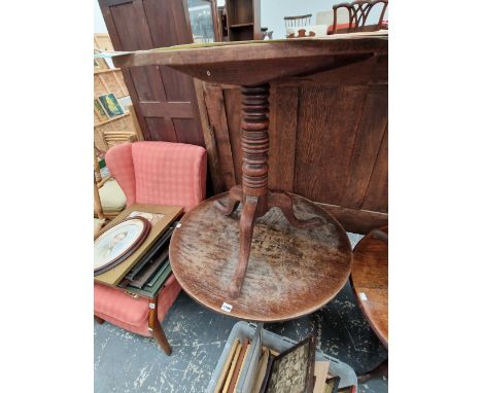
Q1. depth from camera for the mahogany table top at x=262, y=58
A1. 26.4 inches

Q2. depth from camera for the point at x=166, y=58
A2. 28.4 inches

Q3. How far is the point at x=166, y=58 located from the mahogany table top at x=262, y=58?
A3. 9.7 inches

